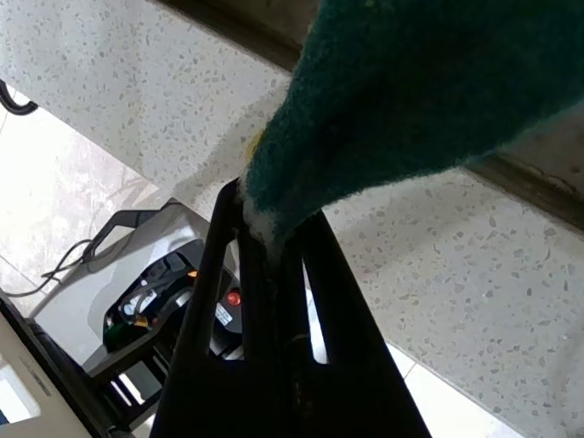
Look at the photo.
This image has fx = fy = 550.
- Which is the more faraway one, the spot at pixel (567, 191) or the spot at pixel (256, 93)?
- The spot at pixel (567, 191)
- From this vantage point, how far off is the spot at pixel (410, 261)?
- 305 mm
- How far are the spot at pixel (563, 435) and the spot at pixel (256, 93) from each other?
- 239 mm
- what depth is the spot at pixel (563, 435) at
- 294 mm
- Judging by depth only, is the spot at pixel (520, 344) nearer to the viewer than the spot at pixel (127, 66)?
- Yep
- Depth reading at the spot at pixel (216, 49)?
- 321 mm
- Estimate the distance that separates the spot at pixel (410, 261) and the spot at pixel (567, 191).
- 235 mm
